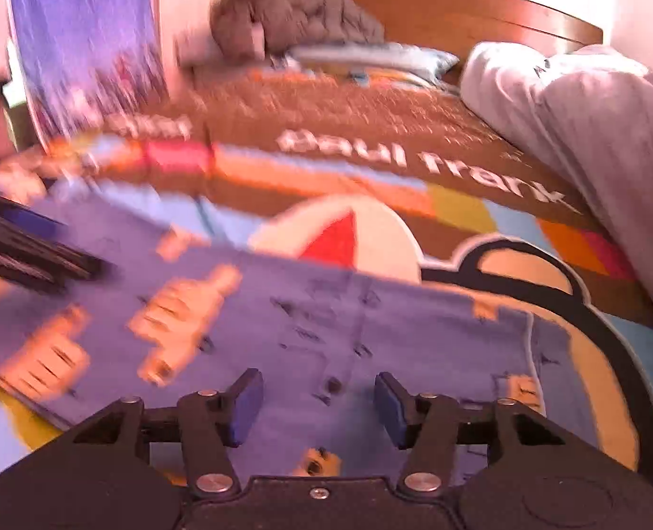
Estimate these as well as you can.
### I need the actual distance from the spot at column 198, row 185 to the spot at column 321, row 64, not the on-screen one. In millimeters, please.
1183mm

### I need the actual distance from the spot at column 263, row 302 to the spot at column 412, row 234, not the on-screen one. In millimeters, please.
148mm

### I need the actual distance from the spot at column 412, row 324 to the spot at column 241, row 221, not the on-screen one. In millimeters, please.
170mm

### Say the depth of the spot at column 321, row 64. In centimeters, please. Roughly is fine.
127cm

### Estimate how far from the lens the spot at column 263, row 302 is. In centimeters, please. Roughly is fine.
20cm

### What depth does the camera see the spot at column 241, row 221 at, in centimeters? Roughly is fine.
29cm

